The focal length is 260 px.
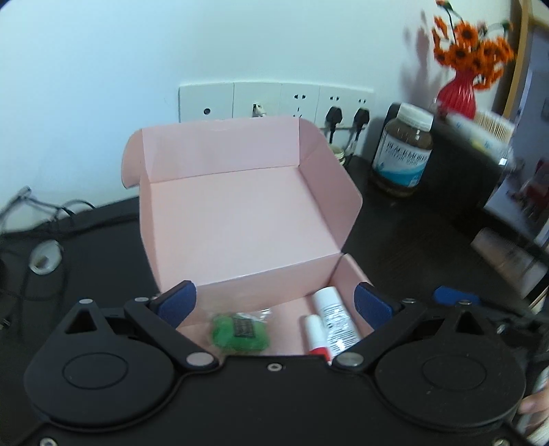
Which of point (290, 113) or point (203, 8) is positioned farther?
point (290, 113)

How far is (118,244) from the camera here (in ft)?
0.93

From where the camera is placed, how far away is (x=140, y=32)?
237 millimetres

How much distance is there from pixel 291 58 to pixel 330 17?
0.399 ft

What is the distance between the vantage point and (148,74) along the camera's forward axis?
0.28 m

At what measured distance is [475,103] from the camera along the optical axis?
1.497ft

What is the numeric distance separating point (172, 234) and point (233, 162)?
0.10m

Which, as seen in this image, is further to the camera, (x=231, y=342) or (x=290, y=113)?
(x=290, y=113)

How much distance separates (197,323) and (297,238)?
0.12 meters

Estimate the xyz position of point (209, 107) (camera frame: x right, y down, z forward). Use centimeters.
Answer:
(-10.2, -17.8, 36.0)

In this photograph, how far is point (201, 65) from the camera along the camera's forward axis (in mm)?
315

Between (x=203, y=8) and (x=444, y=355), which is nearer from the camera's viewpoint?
(x=444, y=355)

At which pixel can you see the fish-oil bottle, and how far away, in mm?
[403, 151], 392 mm

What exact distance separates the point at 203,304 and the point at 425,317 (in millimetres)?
178

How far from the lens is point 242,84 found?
36.2 cm

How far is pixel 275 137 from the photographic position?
26.8cm

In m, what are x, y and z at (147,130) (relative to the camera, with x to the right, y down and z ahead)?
(-0.121, -0.088, 0.211)

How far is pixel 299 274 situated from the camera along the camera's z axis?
0.24m

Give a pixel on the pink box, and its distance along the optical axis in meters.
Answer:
[240,212], 0.241 meters
